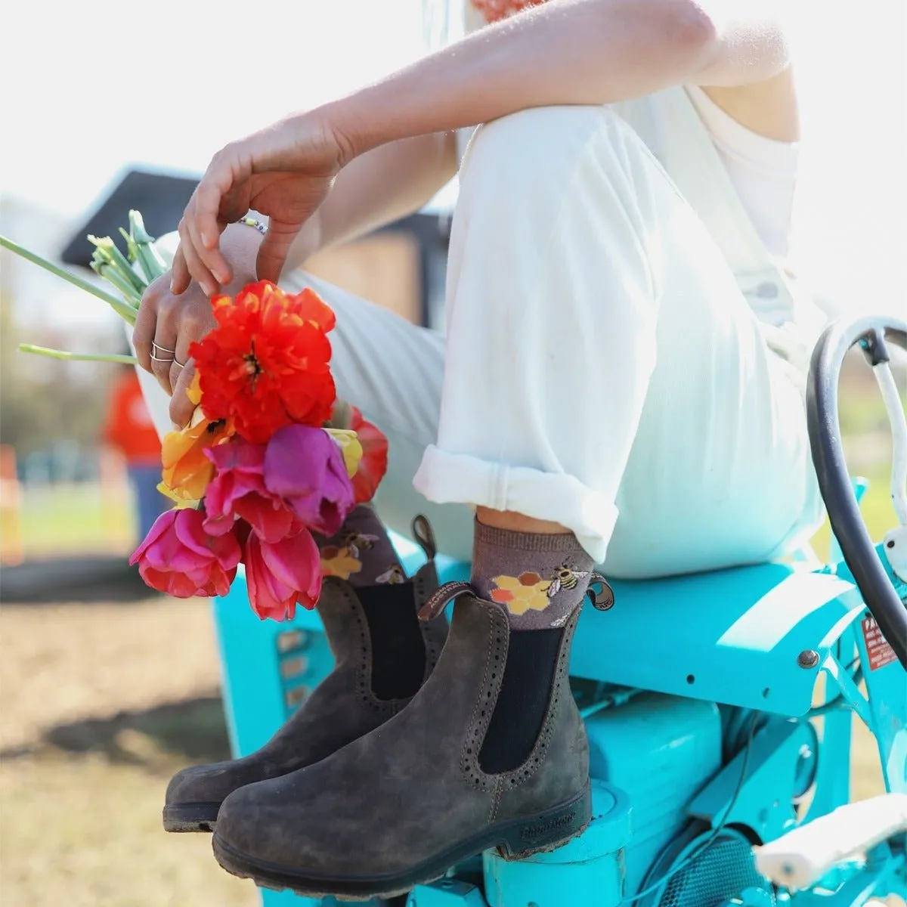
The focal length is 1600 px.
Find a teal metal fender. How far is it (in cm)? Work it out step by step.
Location: (720, 634)
Endpoints: (573, 645), (862, 612)
Span in pixels = sqrt((862 - 573)^2 + (645 - 612)^2) = 291 px
True span: about 23.5 cm
Distance from the camera = focal length * true span / span in pixels = 1600 * 23.5 / 291 = 129.2 cm
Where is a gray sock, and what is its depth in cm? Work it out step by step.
Location: (530, 574)
Endpoints: (472, 553), (584, 594)
Span in pixels = sqrt((584 - 472)^2 + (594 - 553)^2) = 119 px
True span: about 8.5 cm
Distance from the camera = focal length * true span / span in pixels = 1600 * 8.5 / 119 = 114.3 cm
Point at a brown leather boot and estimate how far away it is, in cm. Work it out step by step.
Location: (429, 776)
Endpoints: (244, 877), (571, 694)
Span in pixels = sqrt((571 - 244)^2 + (877 - 694)^2) = 375 px
True span: about 26.6 cm
Distance from the camera = focal length * true span / span in pixels = 1600 * 26.6 / 375 = 113.5 cm
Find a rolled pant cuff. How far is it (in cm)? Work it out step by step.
Location: (520, 493)
Endpoints: (420, 466), (614, 522)
Span in pixels = sqrt((614 - 420)^2 + (522 - 466)^2) = 202 px
True span: about 14.1 cm
Distance from the camera = focal length * true span / span in pixels = 1600 * 14.1 / 202 = 111.7 cm
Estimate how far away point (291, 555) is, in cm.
113.5
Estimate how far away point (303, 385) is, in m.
1.117
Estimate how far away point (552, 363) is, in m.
1.121
